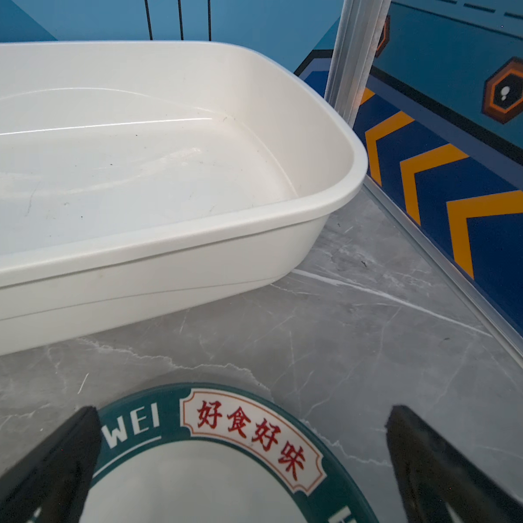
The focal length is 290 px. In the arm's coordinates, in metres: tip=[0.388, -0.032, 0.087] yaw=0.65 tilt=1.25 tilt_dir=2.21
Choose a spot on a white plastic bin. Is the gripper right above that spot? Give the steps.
White plastic bin: pixel (70, 189)
Going straight down, the gripper lands at: (234, 474)
Error right in the picture ≈ -0.163 m
Error up in the picture ≈ 0.218 m
Picture right, in the arm's axes = (cos(yaw), sin(yaw)) = (cos(0.65), sin(0.65)) = (0.796, 0.605)
Picture up, in the arm's axes = (-sin(yaw), cos(yaw)) = (-0.605, 0.796)
Move = error right × picture right + error up × picture up = -0.163 × (0.796, 0.605) + 0.218 × (-0.605, 0.796) = (-0.262, 0.075) m
Goal = tip + move = (0.388, -0.032) + (-0.262, 0.075) = (0.126, 0.043) m
Distance to move = √((-0.262)² + 0.075²) = 0.273 m
Lined up (within 0.02 m)? 0.273 ≥ 0.02, so no
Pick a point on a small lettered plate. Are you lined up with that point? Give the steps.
Small lettered plate: pixel (204, 454)
Going straight down, the gripper lands at: (234, 474)
Error right in the picture ≈ -0.015 m
Error up in the picture ≈ 0.008 m
Picture right, in the arm's axes = (cos(yaw), sin(yaw)) = (cos(0.65), sin(0.65)) = (0.796, 0.605)
Picture up, in the arm's axes = (-sin(yaw), cos(yaw)) = (-0.605, 0.796)
Move = error right × picture right + error up × picture up = -0.015 × (0.796, 0.605) + 0.008 × (-0.605, 0.796) = (-0.017, -0.003) m
Goal = tip + move = (0.388, -0.032) + (-0.017, -0.003) = (0.371, -0.035) m
Distance to move = √((-0.017)² + (-0.003)²) = 0.017 m
Lined up (within 0.02 m)? 0.017 < 0.02, so yes
